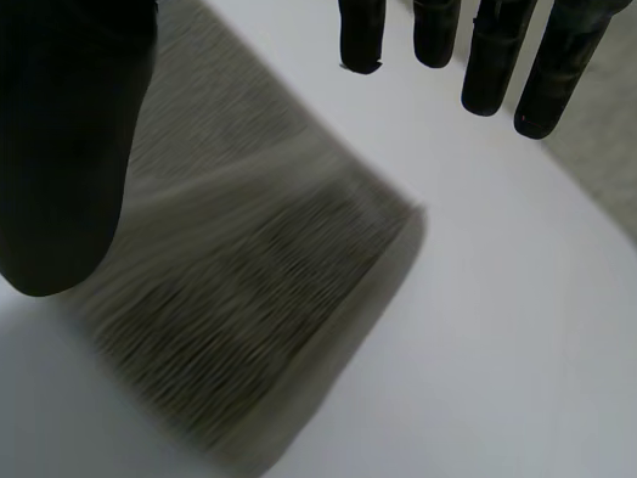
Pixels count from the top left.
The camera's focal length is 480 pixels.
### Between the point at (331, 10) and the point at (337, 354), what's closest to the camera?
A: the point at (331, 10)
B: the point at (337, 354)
B

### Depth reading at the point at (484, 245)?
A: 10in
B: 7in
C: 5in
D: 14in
D

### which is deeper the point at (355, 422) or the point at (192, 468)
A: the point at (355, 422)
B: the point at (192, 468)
A

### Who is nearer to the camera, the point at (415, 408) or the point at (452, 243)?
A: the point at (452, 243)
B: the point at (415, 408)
B

